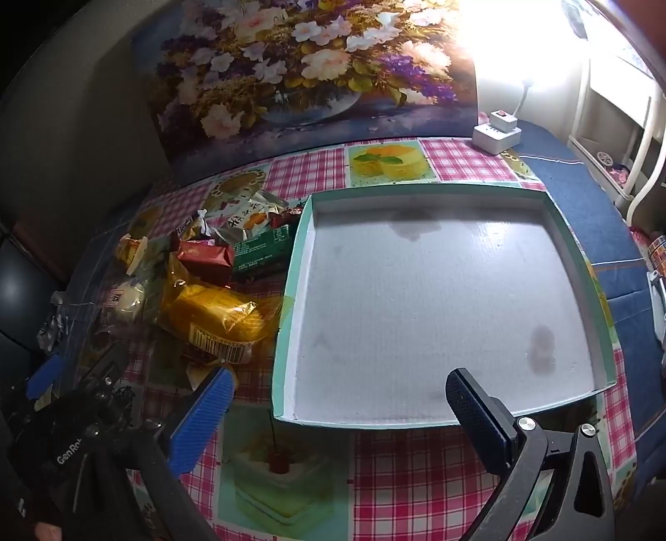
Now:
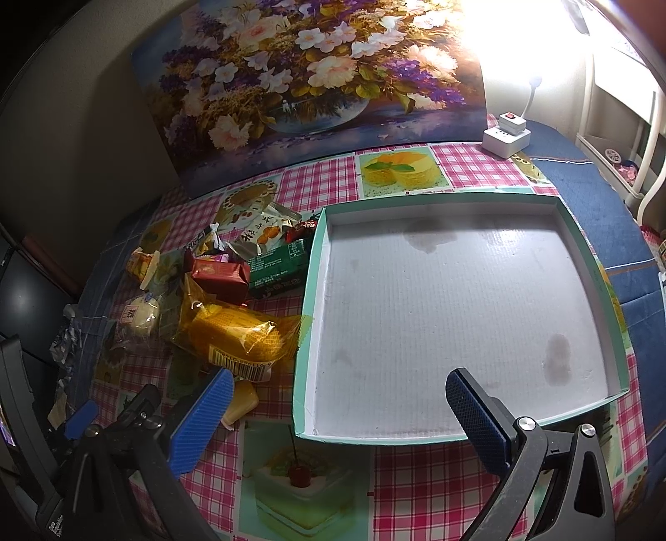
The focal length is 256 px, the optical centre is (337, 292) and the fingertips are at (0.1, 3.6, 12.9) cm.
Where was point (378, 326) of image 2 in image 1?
[360, 312]
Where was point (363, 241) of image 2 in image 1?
[347, 229]
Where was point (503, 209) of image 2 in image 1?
[490, 202]
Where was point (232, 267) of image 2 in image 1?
[217, 250]
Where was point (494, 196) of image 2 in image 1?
[481, 188]
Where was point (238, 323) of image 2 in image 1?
[220, 302]
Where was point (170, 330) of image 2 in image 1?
[154, 313]
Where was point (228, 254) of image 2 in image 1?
[214, 239]
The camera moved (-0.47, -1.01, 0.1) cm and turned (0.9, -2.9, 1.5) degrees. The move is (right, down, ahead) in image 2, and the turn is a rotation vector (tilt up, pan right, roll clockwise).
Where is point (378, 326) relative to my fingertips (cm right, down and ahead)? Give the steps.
Same point in image 1: (360, 312)
Lens distortion: too large to triangulate
Estimated depth ≈ 21.9 cm
Right of the camera = (x - centre x) * depth / focal length = (378 - 337) * 21.9 / 256 = 3.5 cm
Down from the camera = (y - centre y) * depth / focal length = (326 - 292) * 21.9 / 256 = 2.9 cm
Offset = (right, down, depth) - fingertips = (3.5, 2.9, 21.9) - (0.1, 3.6, 12.9) = (3.4, -0.7, 9.0) cm
Between the fingers? no
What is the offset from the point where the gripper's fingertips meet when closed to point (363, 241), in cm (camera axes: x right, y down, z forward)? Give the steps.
Same point in image 1: (347, 229)
Lens distortion: small
Without the rotation = (347, 229) rotated by (-0.9, 2.9, -1.5) degrees = (358, 233)
Parallax in y = 233 - 241 = -8 px, too small to triangulate
Estimated depth ≈ 27.1 cm
Right of the camera = (x - centre x) * depth / focal length = (363 - 337) * 27.1 / 256 = 2.8 cm
Down from the camera = (y - centre y) * depth / focal length = (241 - 292) * 27.1 / 256 = -5.4 cm
Offset = (right, down, depth) - fingertips = (2.8, -5.4, 27.1) - (0.1, 3.6, 12.9) = (2.7, -9.0, 14.2) cm
Between the fingers? no
